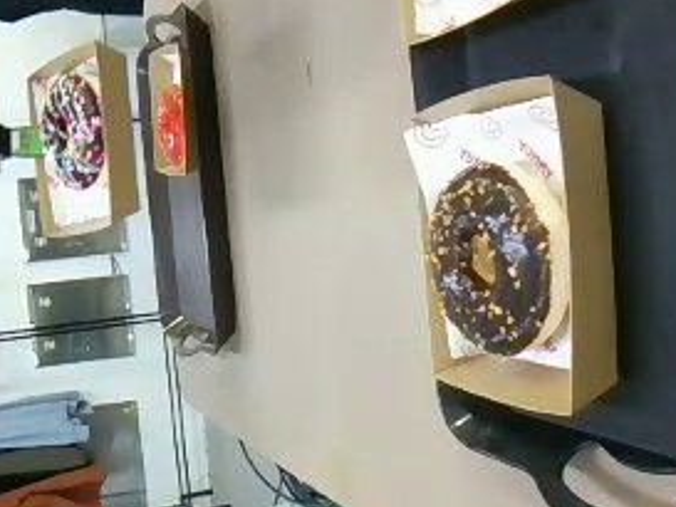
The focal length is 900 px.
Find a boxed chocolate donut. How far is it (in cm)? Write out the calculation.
Pixel: (511, 166)
Opposite edges: (499, 85), (535, 409)
Size in pixels = sqrt((535 - 499)^2 + (409 - 85)^2) = 326 px
Physical size ≈ 14.8 cm
Distance from the camera = focal length * physical size / size in pixels = 900 * 14.8 / 326 = 40.9 cm
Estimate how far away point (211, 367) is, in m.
1.05
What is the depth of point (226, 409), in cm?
101.5
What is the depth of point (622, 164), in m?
0.35
